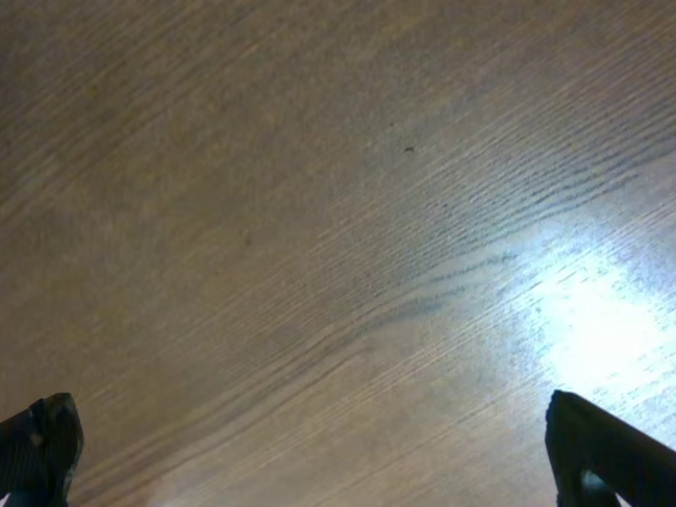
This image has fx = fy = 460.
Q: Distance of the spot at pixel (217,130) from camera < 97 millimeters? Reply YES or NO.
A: NO.
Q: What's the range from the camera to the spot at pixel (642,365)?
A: About 289 millimeters.
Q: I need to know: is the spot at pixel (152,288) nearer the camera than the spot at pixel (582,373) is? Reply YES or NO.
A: YES.
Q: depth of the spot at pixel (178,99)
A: About 222 millimeters.
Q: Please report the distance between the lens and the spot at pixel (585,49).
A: About 240 millimeters.
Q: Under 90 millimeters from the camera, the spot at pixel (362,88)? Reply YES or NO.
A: NO.
